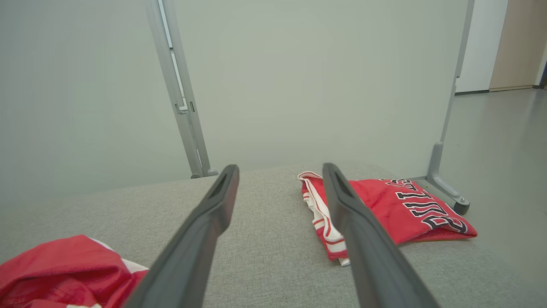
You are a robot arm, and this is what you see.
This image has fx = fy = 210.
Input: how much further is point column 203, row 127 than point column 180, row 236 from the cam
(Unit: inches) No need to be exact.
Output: Just about 27 in.
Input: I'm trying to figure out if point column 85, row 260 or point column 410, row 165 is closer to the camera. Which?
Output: Should be point column 85, row 260.
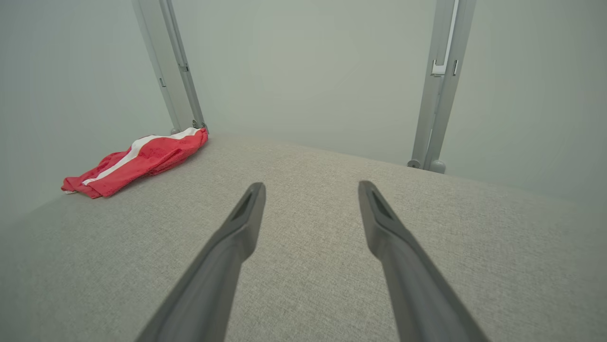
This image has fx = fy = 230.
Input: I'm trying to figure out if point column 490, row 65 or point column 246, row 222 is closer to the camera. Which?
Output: Should be point column 246, row 222.
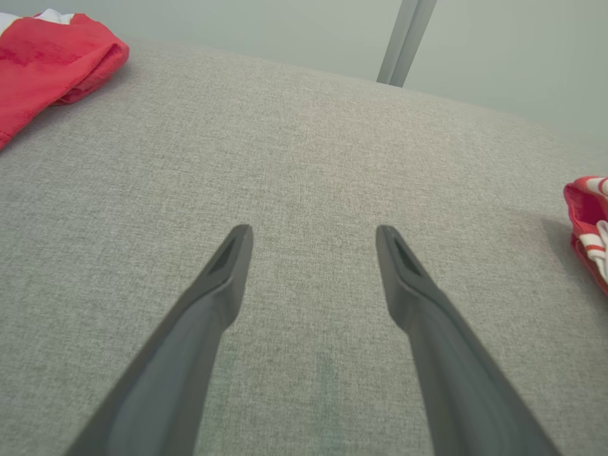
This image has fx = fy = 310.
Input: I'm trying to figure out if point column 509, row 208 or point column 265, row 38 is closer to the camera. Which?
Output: Should be point column 509, row 208.
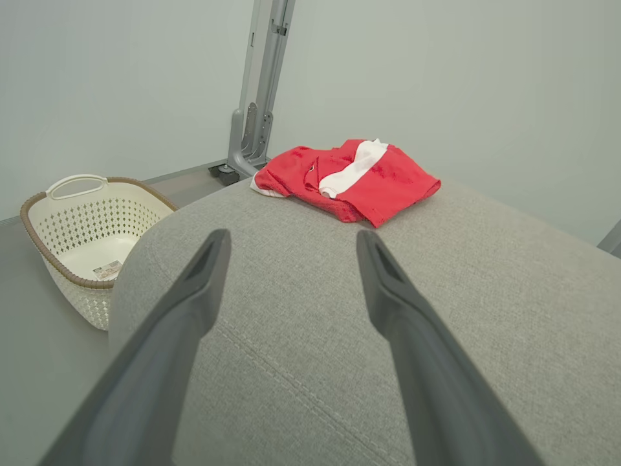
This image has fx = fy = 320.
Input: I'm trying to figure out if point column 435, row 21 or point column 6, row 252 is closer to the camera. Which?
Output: Should be point column 6, row 252.
